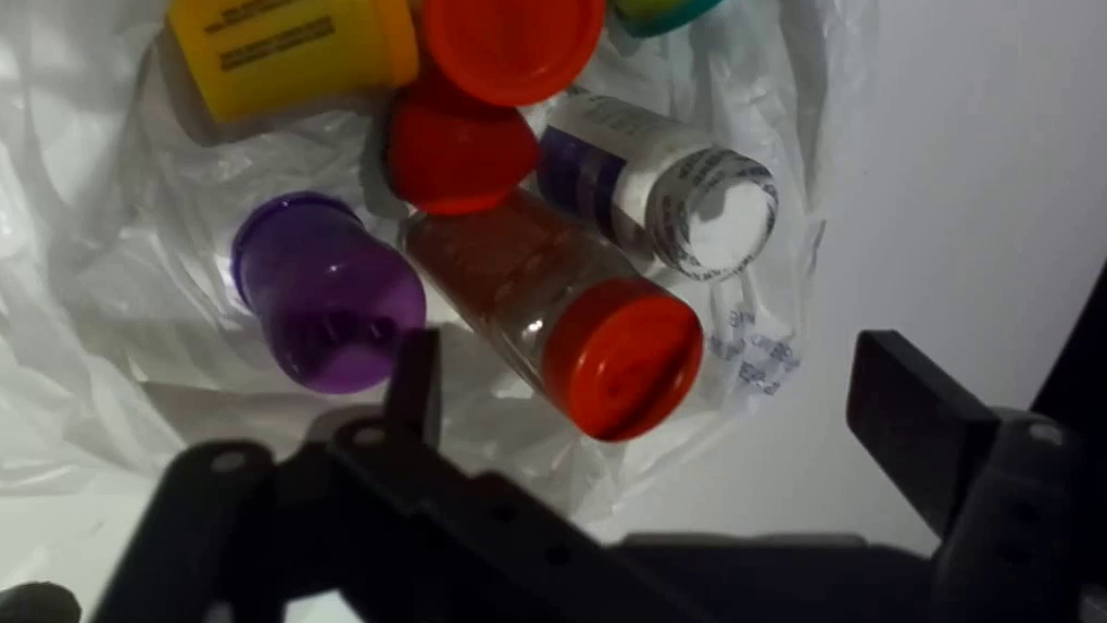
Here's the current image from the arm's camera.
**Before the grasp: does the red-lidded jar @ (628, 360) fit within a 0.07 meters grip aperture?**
yes

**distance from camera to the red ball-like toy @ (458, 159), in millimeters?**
Somewhere near 231 millimeters.

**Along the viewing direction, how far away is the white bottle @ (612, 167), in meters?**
It's 0.250 meters away.

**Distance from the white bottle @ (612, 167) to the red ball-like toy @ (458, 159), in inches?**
Looks like 2.0 inches.

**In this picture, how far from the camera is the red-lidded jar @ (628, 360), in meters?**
Roughly 0.201 meters.

